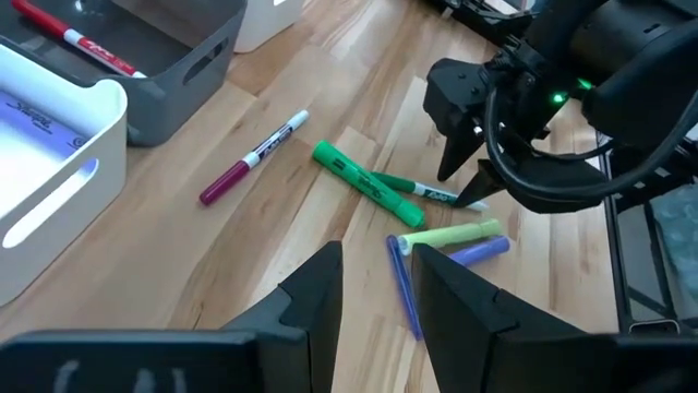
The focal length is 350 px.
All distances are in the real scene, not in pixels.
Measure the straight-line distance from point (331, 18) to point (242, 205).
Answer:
30.5 cm
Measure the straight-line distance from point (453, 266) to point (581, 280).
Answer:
39.4 cm
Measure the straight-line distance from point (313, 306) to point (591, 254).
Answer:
46.8 cm
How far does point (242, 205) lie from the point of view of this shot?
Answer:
28.7 cm
